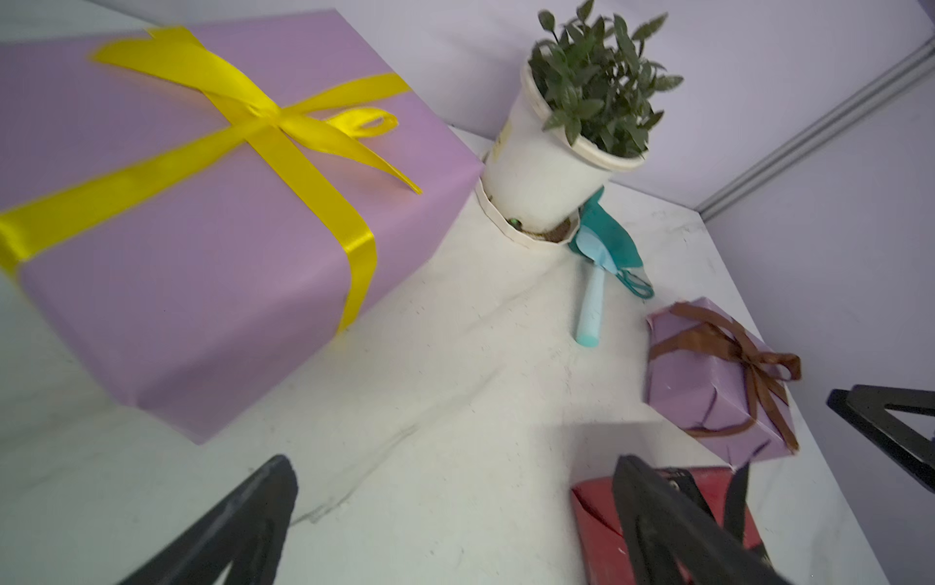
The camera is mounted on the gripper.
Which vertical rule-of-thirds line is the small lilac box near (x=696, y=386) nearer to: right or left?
Right
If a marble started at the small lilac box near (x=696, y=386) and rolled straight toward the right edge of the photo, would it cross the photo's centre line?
No
